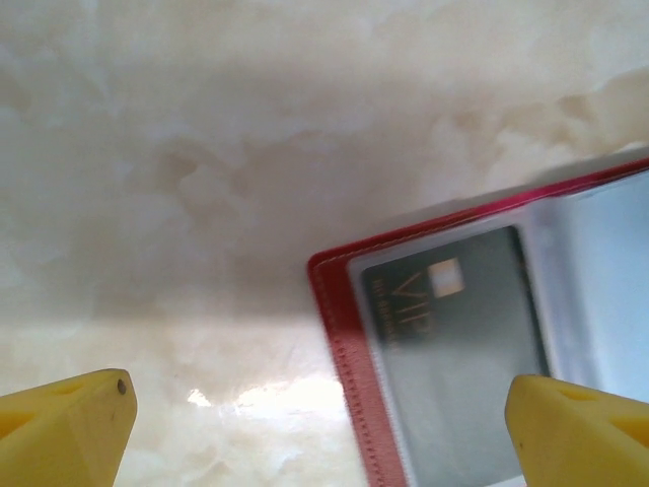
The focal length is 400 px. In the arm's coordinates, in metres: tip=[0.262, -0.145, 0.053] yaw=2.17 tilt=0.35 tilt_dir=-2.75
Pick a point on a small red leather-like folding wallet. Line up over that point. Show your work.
Small red leather-like folding wallet: pixel (525, 283)
Spot straight below the gripper: (311, 331)
Error right in the image ≈ 0.073 m
Error up in the image ≈ 0.018 m
Image right, in the arm's axes = (cos(yaw), sin(yaw)) = (cos(2.17), sin(2.17)) = (-0.564, 0.826)
Image up, in the arm's axes = (-sin(yaw), cos(yaw)) = (-0.826, -0.564)
Move = error right × image right + error up × image up = 0.073 × (-0.564, 0.826) + 0.018 × (-0.826, -0.564) = (-0.056, 0.050) m
Target = tip + move = (0.262, -0.145) + (-0.056, 0.050) = (0.206, -0.095) m
Length of the move = √((-0.056)² + 0.050²) = 0.075 m
Lined up already (within 0.02 m)? 0.075 ≥ 0.02, so no
